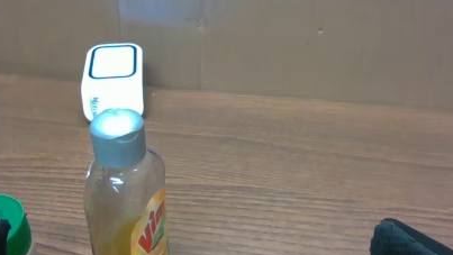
Question: How big is the sideways gap from the hand to the bottle cap @ x=117, y=131, and which way in cm? Return JSON. Use signs: + is right.
Answer: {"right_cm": -4.5}

Question: What forward distance along the gripper's pointing direction separates the fingertips from the bottle cap @ x=117, y=131 in cm? Return JSON.
Answer: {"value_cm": 10.5}

